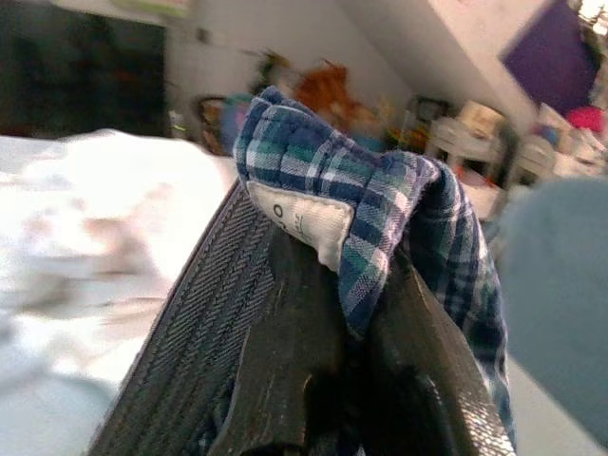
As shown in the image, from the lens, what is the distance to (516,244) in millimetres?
721

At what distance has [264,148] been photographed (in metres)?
0.082

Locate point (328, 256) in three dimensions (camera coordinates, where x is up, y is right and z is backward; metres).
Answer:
(-0.006, 0.004, -0.070)

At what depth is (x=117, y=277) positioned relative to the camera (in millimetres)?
284

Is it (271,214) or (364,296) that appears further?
(271,214)

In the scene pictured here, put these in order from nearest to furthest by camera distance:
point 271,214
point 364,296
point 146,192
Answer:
1. point 364,296
2. point 271,214
3. point 146,192

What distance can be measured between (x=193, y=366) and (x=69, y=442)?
0.166 meters

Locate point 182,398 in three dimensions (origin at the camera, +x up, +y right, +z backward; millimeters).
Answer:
(-43, -30, -94)

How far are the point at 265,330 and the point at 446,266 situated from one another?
0.181 ft

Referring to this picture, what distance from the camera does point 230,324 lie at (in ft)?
0.314

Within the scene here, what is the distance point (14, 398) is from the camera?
22.2cm

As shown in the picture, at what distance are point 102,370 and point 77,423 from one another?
38 mm

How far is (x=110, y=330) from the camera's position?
0.266 meters

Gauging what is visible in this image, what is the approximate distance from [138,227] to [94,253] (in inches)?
1.44

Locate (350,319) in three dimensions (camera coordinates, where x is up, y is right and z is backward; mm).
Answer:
(-16, 8, -63)

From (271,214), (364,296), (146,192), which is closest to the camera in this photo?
(364,296)

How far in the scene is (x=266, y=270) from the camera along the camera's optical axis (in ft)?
0.311

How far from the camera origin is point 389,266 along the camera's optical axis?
0.074 m

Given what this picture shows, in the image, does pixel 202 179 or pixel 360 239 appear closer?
pixel 360 239

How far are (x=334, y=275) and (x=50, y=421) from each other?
0.227 metres

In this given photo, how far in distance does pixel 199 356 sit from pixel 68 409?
182mm

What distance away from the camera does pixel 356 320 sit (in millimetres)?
63

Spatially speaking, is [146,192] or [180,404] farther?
[146,192]
